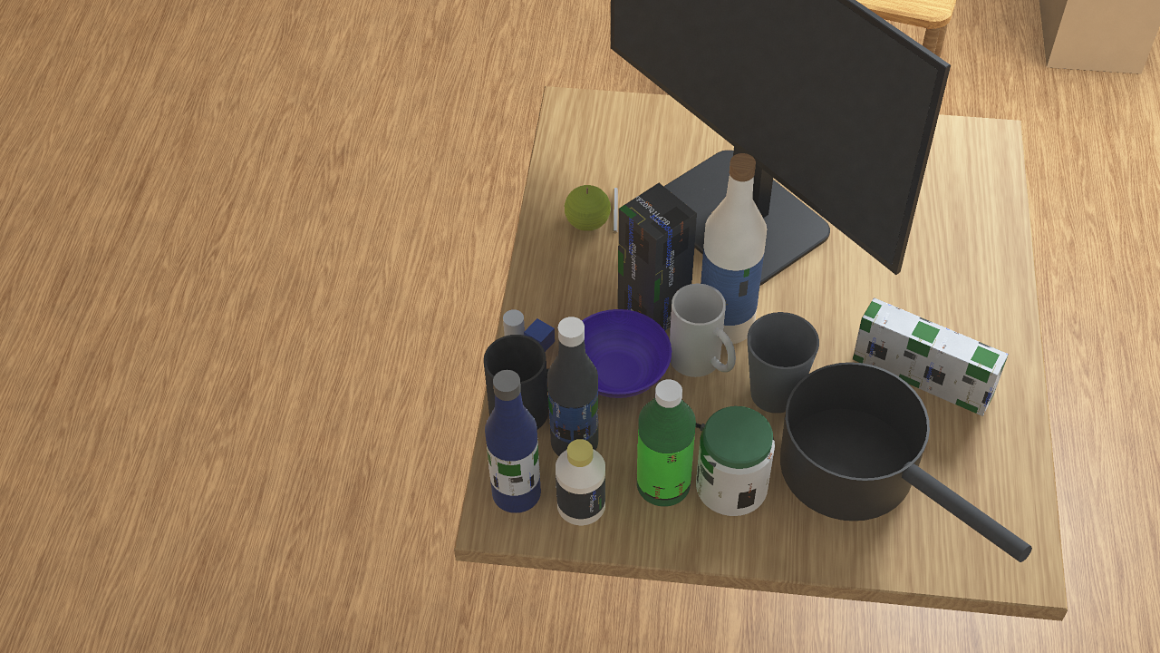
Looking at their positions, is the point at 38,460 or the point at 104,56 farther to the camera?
the point at 104,56

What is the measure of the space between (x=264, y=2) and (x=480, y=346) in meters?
1.26

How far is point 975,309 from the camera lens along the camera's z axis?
6.447 feet

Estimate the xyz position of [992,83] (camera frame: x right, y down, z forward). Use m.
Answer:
(0.991, -0.582, 3.526)

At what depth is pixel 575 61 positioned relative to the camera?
11.799 feet

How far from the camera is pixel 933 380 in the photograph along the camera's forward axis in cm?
185.8

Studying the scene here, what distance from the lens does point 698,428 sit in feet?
6.08

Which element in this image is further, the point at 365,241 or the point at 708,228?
the point at 365,241

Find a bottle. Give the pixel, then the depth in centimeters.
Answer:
[736,249], 178.7 centimeters

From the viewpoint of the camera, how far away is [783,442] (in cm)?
177.6

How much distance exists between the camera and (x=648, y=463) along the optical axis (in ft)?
5.65

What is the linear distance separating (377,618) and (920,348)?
4.145 feet

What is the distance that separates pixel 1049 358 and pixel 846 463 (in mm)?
1366

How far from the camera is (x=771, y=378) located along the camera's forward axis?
1.79 meters

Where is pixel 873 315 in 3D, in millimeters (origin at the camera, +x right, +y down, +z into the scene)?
(369, -14, 1849)

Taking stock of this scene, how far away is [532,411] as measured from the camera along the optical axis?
5.963 ft

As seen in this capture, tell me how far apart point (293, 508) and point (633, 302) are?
115.3cm

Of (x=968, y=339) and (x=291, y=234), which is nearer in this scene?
(x=968, y=339)
